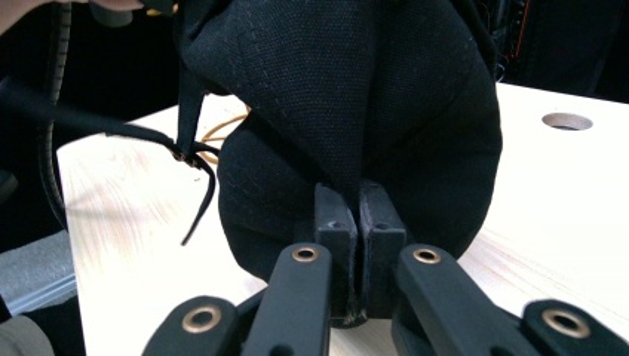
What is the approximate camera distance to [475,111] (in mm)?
105

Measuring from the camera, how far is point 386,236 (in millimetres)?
76

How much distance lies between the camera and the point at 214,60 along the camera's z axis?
93 mm

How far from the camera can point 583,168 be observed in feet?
0.999

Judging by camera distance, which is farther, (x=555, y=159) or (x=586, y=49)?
(x=586, y=49)

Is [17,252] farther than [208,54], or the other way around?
[17,252]

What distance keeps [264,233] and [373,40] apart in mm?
85

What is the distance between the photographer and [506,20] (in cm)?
145.1

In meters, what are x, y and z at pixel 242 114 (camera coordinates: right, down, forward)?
(-0.120, -0.105, 0.541)

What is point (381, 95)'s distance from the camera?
93 mm

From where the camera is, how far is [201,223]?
323mm

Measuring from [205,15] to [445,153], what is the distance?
0.310ft

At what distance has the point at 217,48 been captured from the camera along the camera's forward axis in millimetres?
92

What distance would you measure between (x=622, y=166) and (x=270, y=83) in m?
0.367

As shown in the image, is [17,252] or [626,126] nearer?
[626,126]

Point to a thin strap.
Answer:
(211, 187)

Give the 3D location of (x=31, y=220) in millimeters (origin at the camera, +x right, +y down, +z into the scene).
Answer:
(-956, 144, 1085)

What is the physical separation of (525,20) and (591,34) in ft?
0.851
